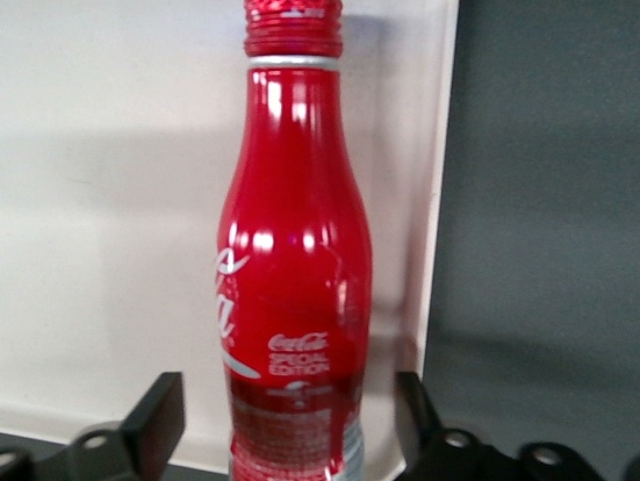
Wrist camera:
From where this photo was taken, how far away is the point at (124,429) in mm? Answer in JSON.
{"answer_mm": 109}
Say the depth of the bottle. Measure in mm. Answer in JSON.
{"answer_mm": 127}
